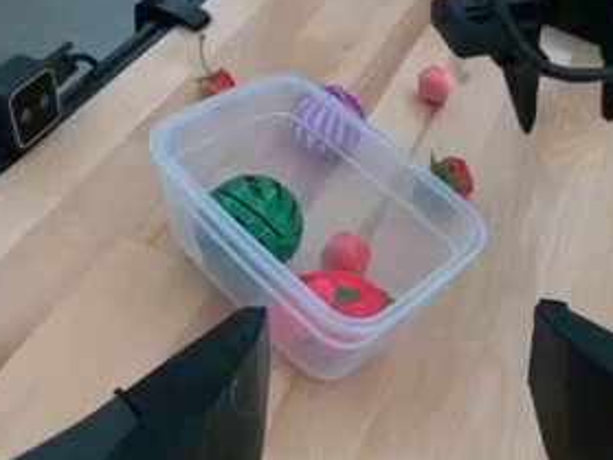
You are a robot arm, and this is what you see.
i need the depth for point (x=493, y=309) -> About 17.8 in
For this image, determine the depth of point (x=141, y=243). -> About 17.2 in
how far away is point (x=236, y=163) from the camera in this shot -> About 17.7 in
